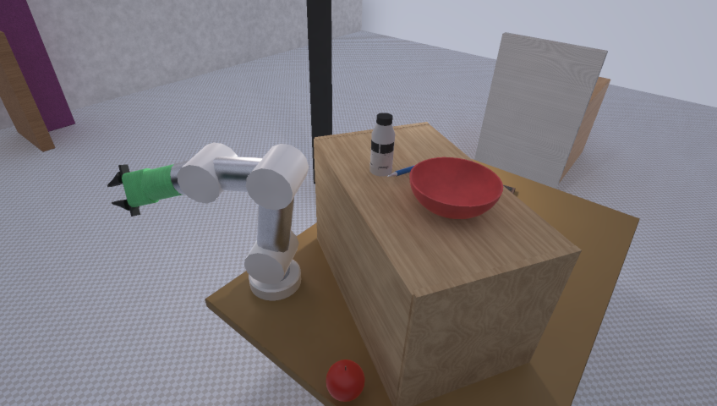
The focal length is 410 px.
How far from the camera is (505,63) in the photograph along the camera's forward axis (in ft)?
7.611

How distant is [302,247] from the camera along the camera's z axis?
3.531 feet

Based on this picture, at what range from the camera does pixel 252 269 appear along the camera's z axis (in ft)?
2.915

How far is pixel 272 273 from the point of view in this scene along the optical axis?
0.883 metres

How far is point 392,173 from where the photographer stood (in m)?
0.802

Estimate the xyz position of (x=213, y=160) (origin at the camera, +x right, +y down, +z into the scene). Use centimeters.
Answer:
(-29.4, -8.7, 82.6)

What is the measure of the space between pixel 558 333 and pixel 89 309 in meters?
1.770

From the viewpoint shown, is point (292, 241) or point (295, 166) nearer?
point (295, 166)

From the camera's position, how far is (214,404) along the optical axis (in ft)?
4.581

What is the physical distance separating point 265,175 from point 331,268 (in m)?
0.361

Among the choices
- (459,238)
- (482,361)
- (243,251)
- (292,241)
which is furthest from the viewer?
(243,251)

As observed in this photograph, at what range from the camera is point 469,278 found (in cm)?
58.6

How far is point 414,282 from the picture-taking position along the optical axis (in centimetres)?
57.8

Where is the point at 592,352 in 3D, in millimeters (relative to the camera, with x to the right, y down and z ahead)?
(925, 590, 1613)

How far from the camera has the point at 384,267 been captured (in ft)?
2.111

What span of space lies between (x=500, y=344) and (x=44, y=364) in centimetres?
163.8

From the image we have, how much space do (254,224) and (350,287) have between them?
1.442 metres

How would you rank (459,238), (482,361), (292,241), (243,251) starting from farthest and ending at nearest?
(243,251) → (292,241) → (482,361) → (459,238)

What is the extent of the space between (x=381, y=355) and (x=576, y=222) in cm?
78.5

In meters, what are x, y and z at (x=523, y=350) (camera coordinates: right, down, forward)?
(0.315, 0.281, 0.777)

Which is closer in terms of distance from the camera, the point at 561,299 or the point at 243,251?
the point at 561,299

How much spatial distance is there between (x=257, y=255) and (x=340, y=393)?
324mm
